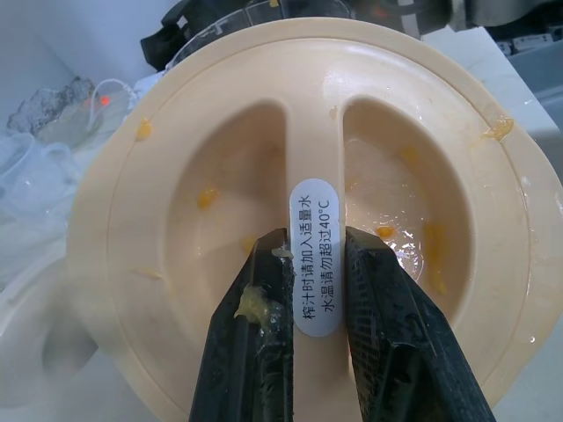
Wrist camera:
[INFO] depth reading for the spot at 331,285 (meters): 0.087
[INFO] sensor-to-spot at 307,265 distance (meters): 0.088
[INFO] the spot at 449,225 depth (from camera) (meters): 0.104
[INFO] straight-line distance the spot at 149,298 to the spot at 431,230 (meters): 0.087
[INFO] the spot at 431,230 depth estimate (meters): 0.109
